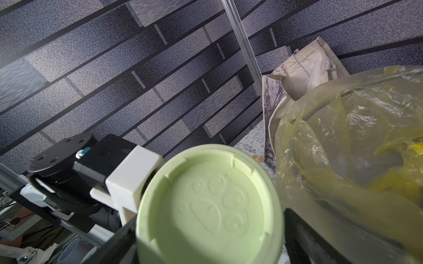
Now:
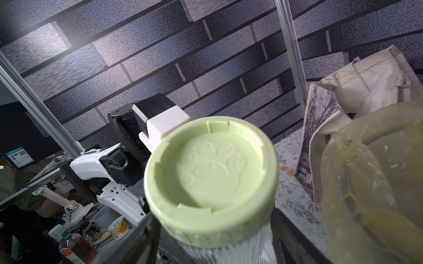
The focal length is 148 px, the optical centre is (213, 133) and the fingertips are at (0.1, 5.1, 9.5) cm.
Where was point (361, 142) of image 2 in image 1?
[302, 119]
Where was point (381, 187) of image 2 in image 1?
[318, 152]
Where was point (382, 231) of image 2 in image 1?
[317, 185]
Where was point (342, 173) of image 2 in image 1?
[287, 147]
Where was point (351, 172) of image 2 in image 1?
[295, 145]
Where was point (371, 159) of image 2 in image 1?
[309, 131]
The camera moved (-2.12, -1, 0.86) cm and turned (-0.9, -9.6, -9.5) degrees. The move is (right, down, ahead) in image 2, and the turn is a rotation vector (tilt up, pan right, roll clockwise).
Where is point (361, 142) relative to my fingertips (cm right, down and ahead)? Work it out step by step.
Same point in image 1: (302, 119)
Lens distortion: small, but non-square pixels can throw off triangulation
Estimated depth ≈ 20.4 cm
Right of the camera = (x - centre x) × depth / focal length = (361 - 213) × 20.4 / 148 = 20.4 cm
Down from the camera = (y - centre y) × depth / focal length = (142 - 133) × 20.4 / 148 = 1.2 cm
From the fingertips = (right, down, depth) - fingertips = (20.4, 1.2, 20.4) - (0.1, 5.1, 9.5) = (20.3, -3.9, 10.9) cm
Between the fingers? no
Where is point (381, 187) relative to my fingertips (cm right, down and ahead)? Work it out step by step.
Same point in image 1: (318, 152)
Lens distortion: small
Corrected for the turn = (318, 152) rotated by (0.9, 9.6, 9.5) degrees = (355, 174)
Shift in x = 355 - 381 = -26 px
Pixels from centre = 355 - 213 = 142 px
Depth = (focal length × move right - pixels from centre × move ahead) / shift = (148 × (-2.12) - 142 × 0.86) / (-26) = (-313.76 - 122.12) / (-26) = -435.88 / (-26) = 16.8 cm
Right of the camera ≈ 19.1 cm
Down from the camera ≈ 5.8 cm
From the fingertips = (right, down, depth) - fingertips = (19.1, 5.8, 16.8) - (0.1, 5.1, 9.5) = (19.0, 0.7, 7.3) cm
Between the fingers? no
